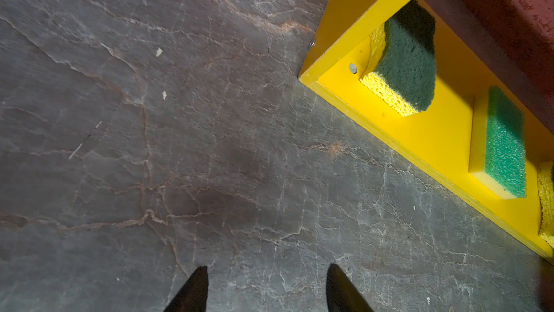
Set the gripper width for the shelved dark green sponge at (399, 72): how wide is it? Use inches.
2.6
How long is it, the shelved dark green sponge at (399, 72)? Use inches.
4.4
